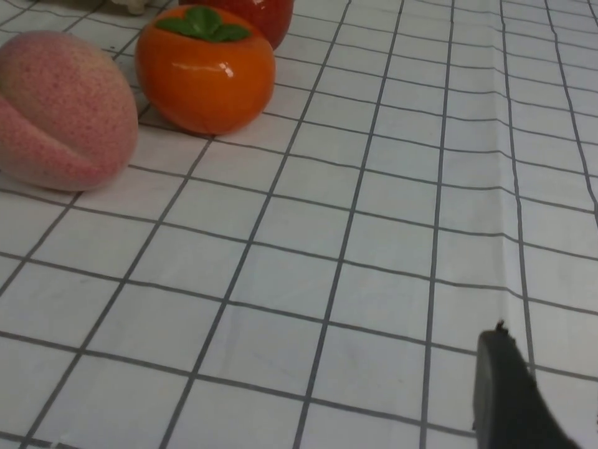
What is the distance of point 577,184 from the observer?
1.173 ft

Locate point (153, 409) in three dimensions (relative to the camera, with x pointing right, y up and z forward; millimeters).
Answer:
(-58, -74, 231)

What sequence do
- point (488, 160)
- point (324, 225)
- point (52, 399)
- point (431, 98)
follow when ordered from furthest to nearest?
point (431, 98) → point (488, 160) → point (324, 225) → point (52, 399)

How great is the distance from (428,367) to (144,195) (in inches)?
7.08

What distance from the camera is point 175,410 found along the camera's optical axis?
0.757 feet

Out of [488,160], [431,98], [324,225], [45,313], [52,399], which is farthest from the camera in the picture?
[431,98]

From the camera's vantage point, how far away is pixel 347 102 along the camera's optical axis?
1.348 feet

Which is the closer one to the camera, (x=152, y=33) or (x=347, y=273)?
(x=347, y=273)

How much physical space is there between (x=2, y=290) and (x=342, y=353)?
15.9cm

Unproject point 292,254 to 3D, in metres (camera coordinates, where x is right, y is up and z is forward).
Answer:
(-0.003, -0.016, 0.297)

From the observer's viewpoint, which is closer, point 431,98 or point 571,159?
point 571,159

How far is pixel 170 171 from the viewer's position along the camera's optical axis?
0.339 metres

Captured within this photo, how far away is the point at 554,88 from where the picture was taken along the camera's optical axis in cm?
44.7

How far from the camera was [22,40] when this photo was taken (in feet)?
0.931

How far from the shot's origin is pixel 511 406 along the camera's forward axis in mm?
78

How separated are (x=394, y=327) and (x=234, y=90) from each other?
16.3 cm

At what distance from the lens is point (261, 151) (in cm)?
36.1

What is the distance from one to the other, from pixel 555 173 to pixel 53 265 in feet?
0.994

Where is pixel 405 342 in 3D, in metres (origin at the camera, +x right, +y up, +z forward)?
(0.050, -0.055, 0.260)

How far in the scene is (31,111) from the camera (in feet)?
0.900

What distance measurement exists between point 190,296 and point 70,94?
0.110 m

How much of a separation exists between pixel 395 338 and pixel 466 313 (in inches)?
1.60

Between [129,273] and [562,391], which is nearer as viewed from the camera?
[562,391]
